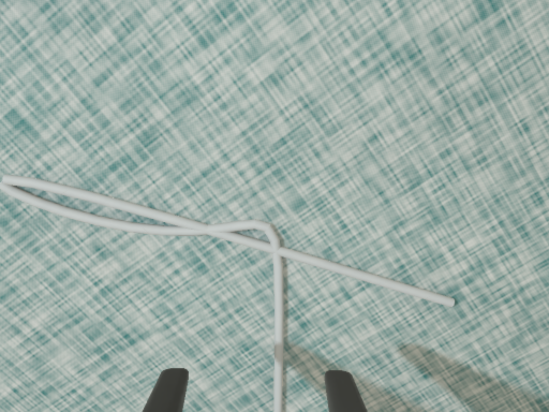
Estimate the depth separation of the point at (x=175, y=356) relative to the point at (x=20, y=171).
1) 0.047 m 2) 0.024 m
2
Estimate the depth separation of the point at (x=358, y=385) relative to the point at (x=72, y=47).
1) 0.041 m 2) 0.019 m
1
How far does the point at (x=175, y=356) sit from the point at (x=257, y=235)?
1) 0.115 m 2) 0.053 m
2
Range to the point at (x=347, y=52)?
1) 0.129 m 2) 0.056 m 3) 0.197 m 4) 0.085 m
1
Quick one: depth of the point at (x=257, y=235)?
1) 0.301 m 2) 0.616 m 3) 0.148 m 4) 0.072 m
3
